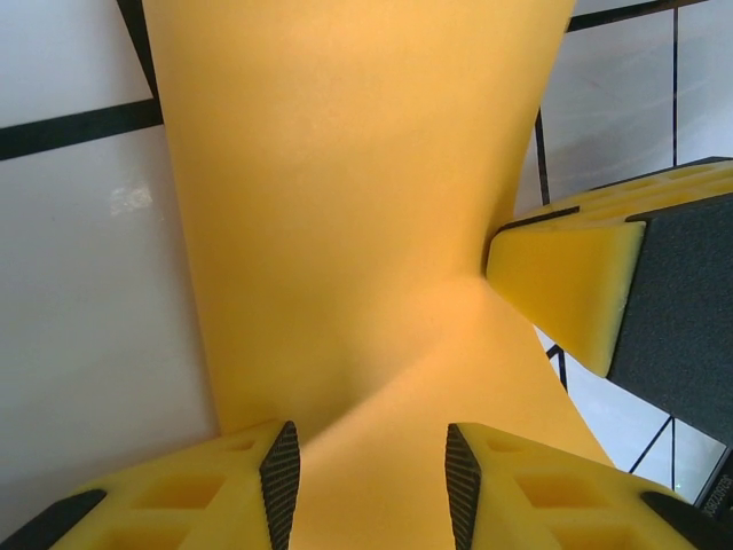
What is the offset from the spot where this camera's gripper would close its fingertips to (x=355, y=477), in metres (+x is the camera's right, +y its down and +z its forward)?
(-0.004, 0.013, 0.014)

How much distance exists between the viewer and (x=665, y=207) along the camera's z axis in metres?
0.091

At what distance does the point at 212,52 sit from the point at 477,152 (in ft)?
0.220

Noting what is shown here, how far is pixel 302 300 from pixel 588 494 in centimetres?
5.9

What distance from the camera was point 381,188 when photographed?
98mm

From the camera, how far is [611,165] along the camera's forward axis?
162 millimetres

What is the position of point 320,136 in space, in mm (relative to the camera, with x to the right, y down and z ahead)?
(-8, -27, 87)

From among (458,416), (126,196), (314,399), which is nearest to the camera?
(126,196)

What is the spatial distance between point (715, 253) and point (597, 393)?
0.114 metres

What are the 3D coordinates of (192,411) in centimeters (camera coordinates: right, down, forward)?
(-3.1, 2.4, 8.2)

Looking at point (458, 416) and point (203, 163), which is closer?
point (203, 163)

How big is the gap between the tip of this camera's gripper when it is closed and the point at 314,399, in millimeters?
15

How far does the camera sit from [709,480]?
31.8 cm

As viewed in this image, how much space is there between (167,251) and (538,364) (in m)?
0.122

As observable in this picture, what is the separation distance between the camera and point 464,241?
4.62 inches

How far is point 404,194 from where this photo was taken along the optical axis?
103 millimetres

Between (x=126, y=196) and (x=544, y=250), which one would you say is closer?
(x=126, y=196)

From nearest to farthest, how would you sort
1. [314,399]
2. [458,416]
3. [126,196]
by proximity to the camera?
[126,196] < [314,399] < [458,416]

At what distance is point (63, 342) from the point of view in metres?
0.068

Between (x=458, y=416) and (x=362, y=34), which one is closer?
(x=362, y=34)

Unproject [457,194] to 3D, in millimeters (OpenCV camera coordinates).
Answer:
(23, -21, 113)

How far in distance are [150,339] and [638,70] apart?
184 millimetres

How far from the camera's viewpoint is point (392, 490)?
0.115 meters

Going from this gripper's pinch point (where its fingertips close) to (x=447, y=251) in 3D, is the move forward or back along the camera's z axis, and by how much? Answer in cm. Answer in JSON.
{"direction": "forward", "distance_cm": 2.0}

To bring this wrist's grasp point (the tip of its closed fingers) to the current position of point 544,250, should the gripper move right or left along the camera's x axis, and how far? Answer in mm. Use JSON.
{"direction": "right", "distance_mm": 41}

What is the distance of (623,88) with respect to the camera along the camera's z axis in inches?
6.30

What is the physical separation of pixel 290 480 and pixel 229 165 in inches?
2.42
